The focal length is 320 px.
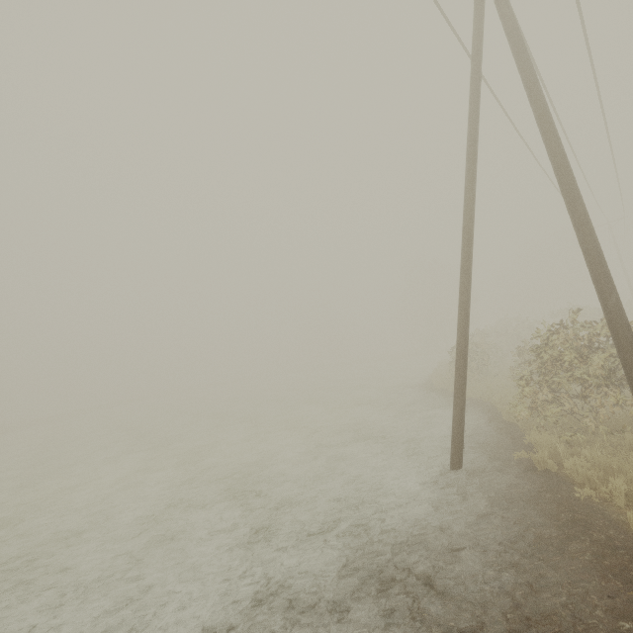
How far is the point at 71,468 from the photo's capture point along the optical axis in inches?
635

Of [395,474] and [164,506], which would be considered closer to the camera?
[395,474]

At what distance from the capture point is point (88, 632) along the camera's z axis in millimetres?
4684

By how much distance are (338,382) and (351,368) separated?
19.6 metres

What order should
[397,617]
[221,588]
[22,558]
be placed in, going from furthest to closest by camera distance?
[22,558], [221,588], [397,617]

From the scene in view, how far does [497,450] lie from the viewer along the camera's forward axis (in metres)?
8.48

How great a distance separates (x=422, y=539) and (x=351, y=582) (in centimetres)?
145

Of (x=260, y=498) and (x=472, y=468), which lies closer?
(x=472, y=468)

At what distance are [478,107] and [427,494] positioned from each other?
8490 mm

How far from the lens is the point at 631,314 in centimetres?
3306

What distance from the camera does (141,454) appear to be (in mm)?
16641

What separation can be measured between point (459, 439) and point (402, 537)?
2.97m

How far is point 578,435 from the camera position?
7.00 metres

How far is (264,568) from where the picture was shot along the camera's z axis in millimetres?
5414

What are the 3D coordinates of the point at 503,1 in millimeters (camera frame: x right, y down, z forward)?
(3750, -6302, 6332)

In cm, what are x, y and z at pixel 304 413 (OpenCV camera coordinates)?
(-78, 618, 2006)

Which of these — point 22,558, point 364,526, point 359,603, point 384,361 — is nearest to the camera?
point 359,603

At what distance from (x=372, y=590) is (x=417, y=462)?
15.6ft

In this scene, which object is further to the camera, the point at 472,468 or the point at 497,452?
the point at 497,452

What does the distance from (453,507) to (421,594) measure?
231 cm

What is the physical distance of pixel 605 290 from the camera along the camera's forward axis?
17.6 feet

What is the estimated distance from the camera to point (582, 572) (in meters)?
4.09

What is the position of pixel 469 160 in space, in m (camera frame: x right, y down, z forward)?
(3.39, -3.46, 7.02)
